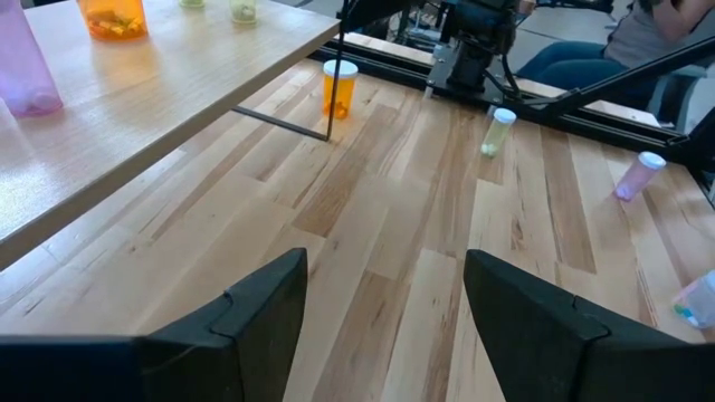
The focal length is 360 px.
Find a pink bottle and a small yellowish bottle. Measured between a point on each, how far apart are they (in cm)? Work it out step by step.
Pink bottle: at (649, 163), depth ≈ 43.1 cm
Small yellowish bottle: at (505, 117), depth ≈ 46.5 cm
Gap in the image plane ≈ 17.3 cm
Depth gap = 46.5 - 43.1 = 3.4 cm
Distance = sqrt(gap in the image plane^2 + depth gap^2) = sqrt(17.3^2 + 3.4^2) = 17.6 cm
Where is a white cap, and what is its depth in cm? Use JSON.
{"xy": [349, 68], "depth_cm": 48.7}
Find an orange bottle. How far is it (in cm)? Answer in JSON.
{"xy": [115, 20], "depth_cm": 25.9}
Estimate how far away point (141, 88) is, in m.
0.221
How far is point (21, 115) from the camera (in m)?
0.185
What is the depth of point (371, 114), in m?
0.541
